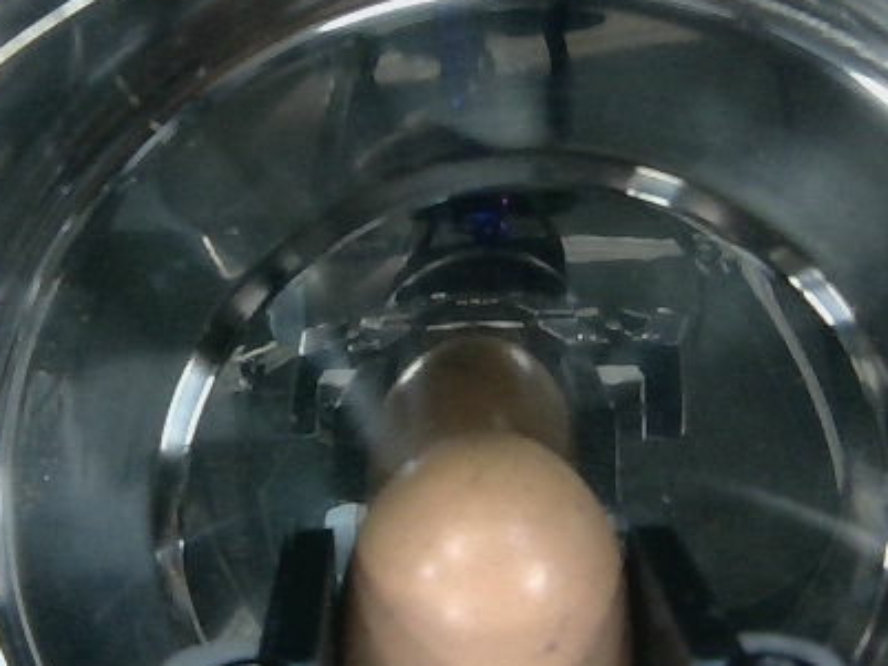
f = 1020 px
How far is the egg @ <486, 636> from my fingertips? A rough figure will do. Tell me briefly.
The gap between the jaw tips and the egg @ <486, 636> is about 0.04 m.
